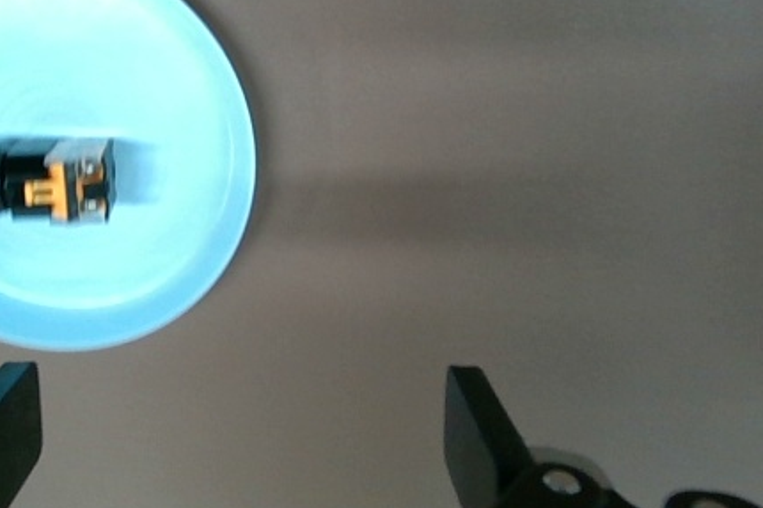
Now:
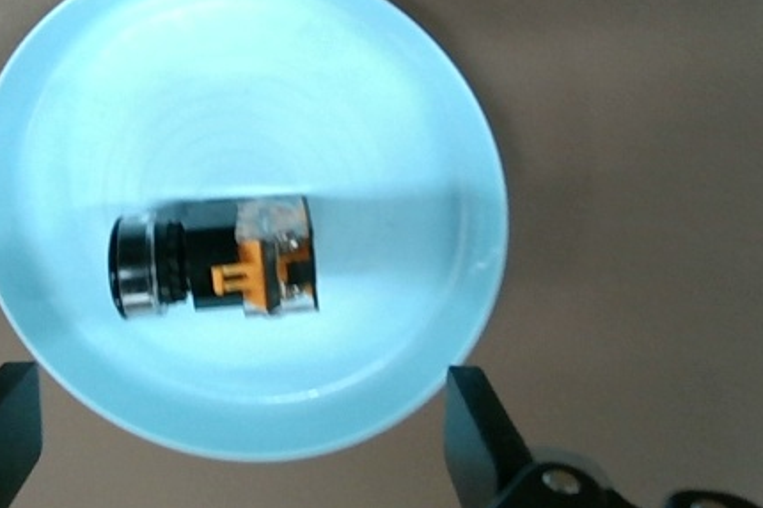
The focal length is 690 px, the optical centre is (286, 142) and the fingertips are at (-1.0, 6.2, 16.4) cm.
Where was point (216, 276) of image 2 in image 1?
[28, 190]
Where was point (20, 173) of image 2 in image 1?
out of view
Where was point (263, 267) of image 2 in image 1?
[65, 185]
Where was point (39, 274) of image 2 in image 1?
out of view
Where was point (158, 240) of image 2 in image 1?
out of view
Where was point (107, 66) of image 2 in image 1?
out of view
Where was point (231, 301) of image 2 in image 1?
[41, 212]
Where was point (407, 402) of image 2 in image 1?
[179, 305]
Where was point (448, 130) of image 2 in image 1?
[219, 95]
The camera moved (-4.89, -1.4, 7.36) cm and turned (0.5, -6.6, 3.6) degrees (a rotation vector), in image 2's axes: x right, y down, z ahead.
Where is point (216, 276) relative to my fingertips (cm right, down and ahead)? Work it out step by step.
Same point in image 1: (28, 190)
Lens distortion: small
Corrected for the turn = (28, 190) rotated by (-0.5, 6.6, -3.6) degrees = (119, 207)
Parallax in x = 119 - 216 = -97 px
Pixels from centre = 119 - 286 = -167 px
Depth = (focal length × move right - pixels from centre × move ahead) / parallax = (690 × (-4.89) - (-167) × 7.36) / (-97) = (-3374.1 - (-1229.12)) / (-97) = -2144.98 / (-97) = 22.1 cm
Right of the camera = (x - centre x) × depth / focal length = (216 - 286) × 22.1 / 690 = -2.2 cm
Down from the camera = (y - centre y) × depth / focal length = (276 - 142) × 22.1 / 690 = 4.3 cm
From the fingertips = (right, down, depth) - fingertips = (-2.2, 4.3, 22.1) - (-1.0, 6.2, 16.4) = (-1.2, -1.9, 5.7) cm
Between the fingers? no
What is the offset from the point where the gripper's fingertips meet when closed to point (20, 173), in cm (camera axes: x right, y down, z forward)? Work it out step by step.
Same point in image 1: out of view, so can't triangulate
Depth ≈ 24.9 cm
Right of the camera = (x - centre x) × depth / focal length = (20 - 286) × 24.9 / 690 = -9.6 cm
Down from the camera = (y - centre y) × depth / focal length = (173 - 142) × 24.9 / 690 = 1.1 cm
From the fingertips = (right, down, depth) - fingertips = (-9.6, 1.1, 24.9) - (-1.0, 6.2, 16.4) = (-8.6, -5.1, 8.5) cm
Between the fingers? no
